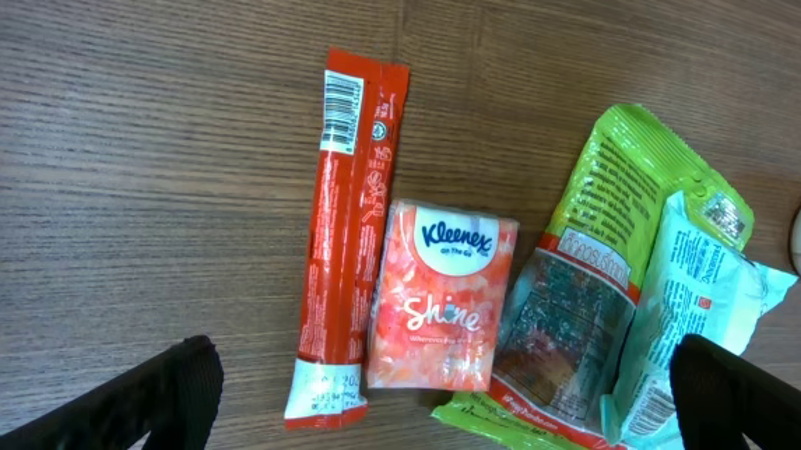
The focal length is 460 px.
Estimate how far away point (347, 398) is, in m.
0.183
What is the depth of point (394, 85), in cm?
19.4
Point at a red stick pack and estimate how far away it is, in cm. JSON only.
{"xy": [365, 92], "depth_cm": 18.7}
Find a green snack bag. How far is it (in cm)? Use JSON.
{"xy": [569, 305], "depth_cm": 20.7}
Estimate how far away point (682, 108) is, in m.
0.259
